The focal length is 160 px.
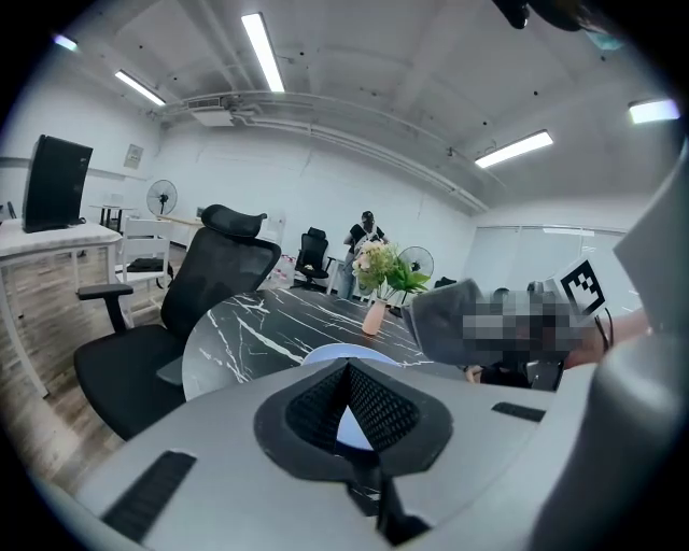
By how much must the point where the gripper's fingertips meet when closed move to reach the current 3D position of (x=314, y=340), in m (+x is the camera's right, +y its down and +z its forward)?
(-0.085, 0.117, 0.306)

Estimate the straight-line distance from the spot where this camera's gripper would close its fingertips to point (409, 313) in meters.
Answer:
0.136

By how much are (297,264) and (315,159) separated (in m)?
2.045

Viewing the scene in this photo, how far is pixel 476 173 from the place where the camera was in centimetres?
230.8

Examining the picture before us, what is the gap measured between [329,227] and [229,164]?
8.241 feet

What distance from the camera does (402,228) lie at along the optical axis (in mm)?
3010

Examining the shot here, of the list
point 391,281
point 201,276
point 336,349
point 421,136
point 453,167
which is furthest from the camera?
point 453,167

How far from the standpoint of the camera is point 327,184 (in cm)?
278.8

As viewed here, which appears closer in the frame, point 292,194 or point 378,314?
point 378,314

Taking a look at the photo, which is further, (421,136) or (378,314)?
(421,136)

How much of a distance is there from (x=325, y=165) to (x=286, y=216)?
48.77 inches

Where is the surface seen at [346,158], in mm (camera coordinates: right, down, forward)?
(51, -2284, 2723)

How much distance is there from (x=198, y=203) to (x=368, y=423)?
166.88 inches

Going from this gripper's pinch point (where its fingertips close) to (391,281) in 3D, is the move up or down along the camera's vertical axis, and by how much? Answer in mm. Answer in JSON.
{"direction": "up", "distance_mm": 39}

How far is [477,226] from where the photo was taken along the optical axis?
2839mm

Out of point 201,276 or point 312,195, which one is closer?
point 201,276

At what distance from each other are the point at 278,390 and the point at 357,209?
10.326 ft

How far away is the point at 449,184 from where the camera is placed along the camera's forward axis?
2.405m

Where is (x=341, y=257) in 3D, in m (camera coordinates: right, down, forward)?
(-0.031, -0.360, 2.984)

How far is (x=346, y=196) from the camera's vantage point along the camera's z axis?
9.356 ft

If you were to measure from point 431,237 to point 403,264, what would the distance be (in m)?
3.108

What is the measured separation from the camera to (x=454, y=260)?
10.323 feet

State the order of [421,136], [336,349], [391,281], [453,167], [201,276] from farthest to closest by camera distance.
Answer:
1. [453,167]
2. [421,136]
3. [201,276]
4. [391,281]
5. [336,349]

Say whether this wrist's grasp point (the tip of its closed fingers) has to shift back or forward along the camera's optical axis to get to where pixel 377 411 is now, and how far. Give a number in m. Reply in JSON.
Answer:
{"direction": "back", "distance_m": 0.038}

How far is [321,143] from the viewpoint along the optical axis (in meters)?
2.630

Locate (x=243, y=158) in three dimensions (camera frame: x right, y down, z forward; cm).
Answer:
(-199.1, -237.6, 252.5)

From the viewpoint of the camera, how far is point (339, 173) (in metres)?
2.770
